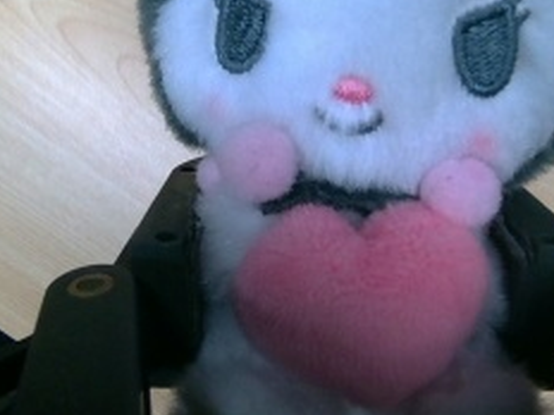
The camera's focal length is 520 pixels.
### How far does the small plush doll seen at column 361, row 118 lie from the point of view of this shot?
About 2.7 inches

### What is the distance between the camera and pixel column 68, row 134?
About 9.0 inches

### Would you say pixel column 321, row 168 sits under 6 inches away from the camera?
Yes

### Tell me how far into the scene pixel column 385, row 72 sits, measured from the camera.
About 2.6 inches

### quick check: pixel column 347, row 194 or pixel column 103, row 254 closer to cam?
Pixel column 347, row 194

